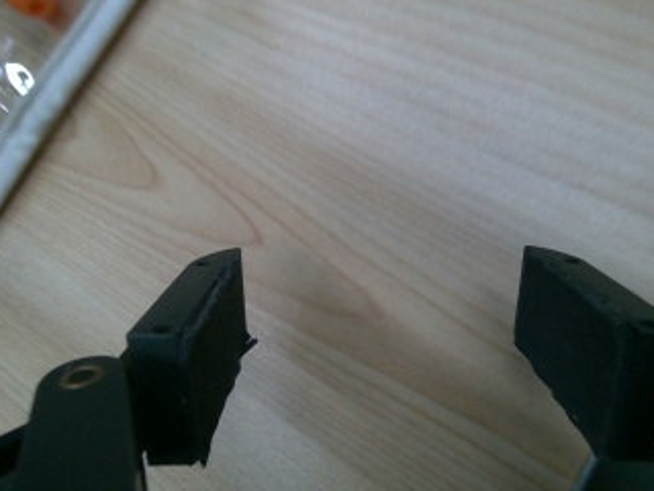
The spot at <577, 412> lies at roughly 75 mm from the camera.
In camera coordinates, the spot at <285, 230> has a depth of 129 mm.
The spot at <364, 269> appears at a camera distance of 122 mm.
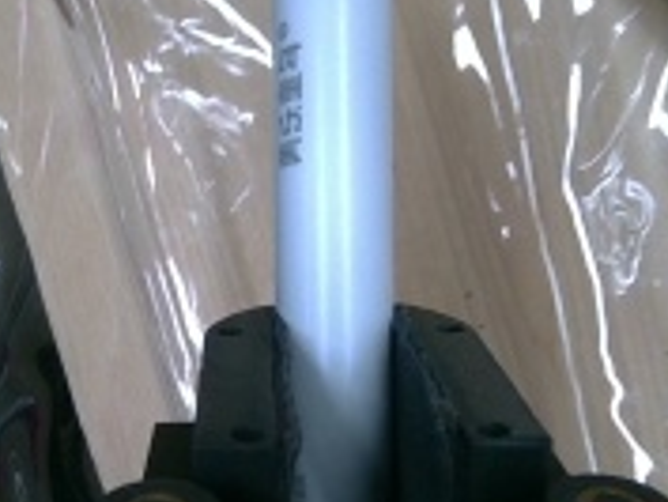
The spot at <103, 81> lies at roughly 209 mm from the camera.
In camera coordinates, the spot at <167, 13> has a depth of 208 mm.
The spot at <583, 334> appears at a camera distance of 207 mm.
